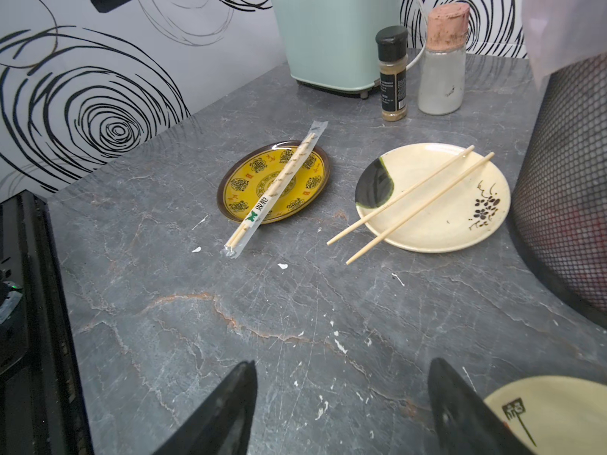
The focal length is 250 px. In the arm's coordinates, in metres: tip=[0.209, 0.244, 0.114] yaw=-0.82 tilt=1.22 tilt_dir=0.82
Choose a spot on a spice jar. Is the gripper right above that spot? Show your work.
Spice jar: at (392, 35)
Where the gripper would land: (373, 420)
Offset right in the picture ≈ 0.064 m
Offset up in the picture ≈ 0.346 m
Picture right, in the arm's axes = (cos(yaw), sin(yaw)) = (cos(-0.82), sin(-0.82)) = (0.682, -0.731)
Picture up, in the arm's axes = (-sin(yaw), cos(yaw)) = (0.731, 0.682)
Move = offset right × picture right + offset up × picture up = 0.064 × (0.682, -0.731) + 0.346 × (0.731, 0.682) = (0.297, 0.189) m
New position = tip + move = (0.209, 0.244) + (0.297, 0.189) = (0.506, 0.433) m
Length of the move = √(0.297² + 0.189²) = 0.352 m
Lined up (within 0.02 m)? 0.352 ≥ 0.02, so no
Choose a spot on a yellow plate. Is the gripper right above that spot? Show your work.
Yellow plate: at (251, 176)
Where the gripper would land: (373, 420)
Offset right in the picture ≈ -0.152 m
Offset up in the picture ≈ 0.271 m
Picture right, in the arm's axes = (cos(yaw), sin(yaw)) = (cos(-0.82), sin(-0.82)) = (0.682, -0.731)
Picture up, in the arm's axes = (-sin(yaw), cos(yaw)) = (0.731, 0.682)
Move = offset right × picture right + offset up × picture up = -0.152 × (0.682, -0.731) + 0.271 × (0.731, 0.682) = (0.094, 0.296) m
New position = tip + move = (0.209, 0.244) + (0.094, 0.296) = (0.303, 0.540) m
Length of the move = √(0.094² + 0.296²) = 0.311 m
Lined up (within 0.02 m)? 0.311 ≥ 0.02, so no
